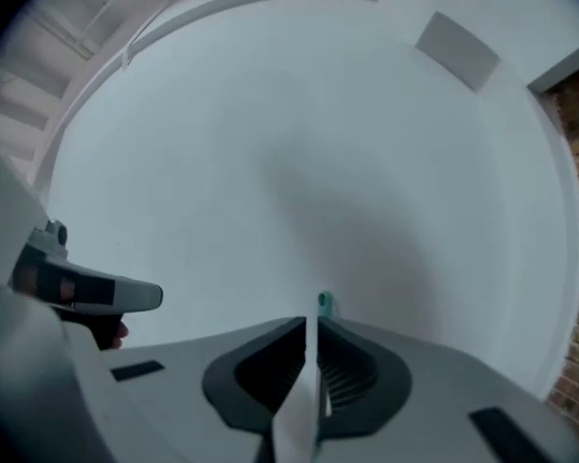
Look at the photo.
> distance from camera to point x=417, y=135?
roughly 8.8 in
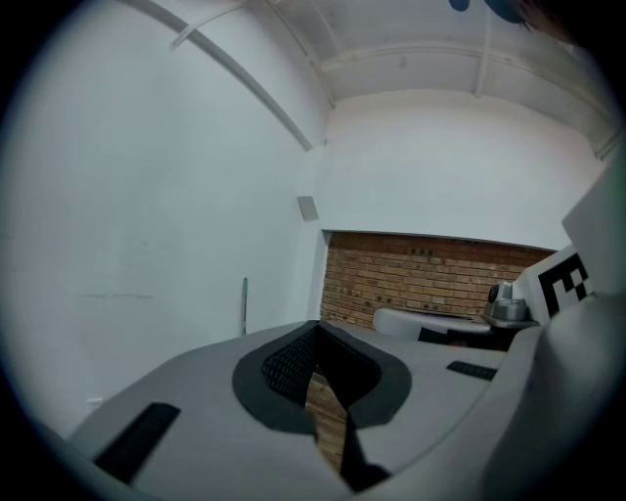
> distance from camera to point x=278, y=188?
roughly 36.0 in
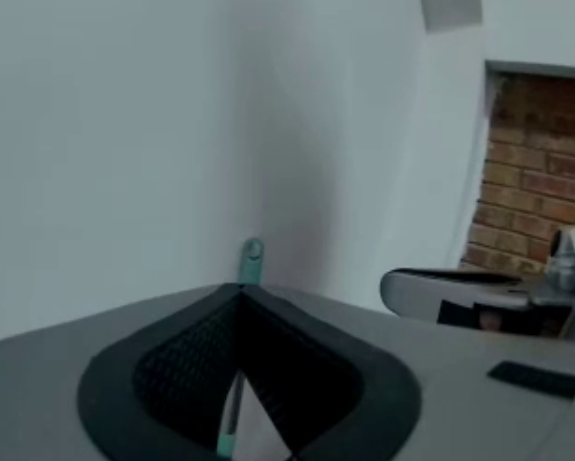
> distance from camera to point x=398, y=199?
roughly 26.1 in
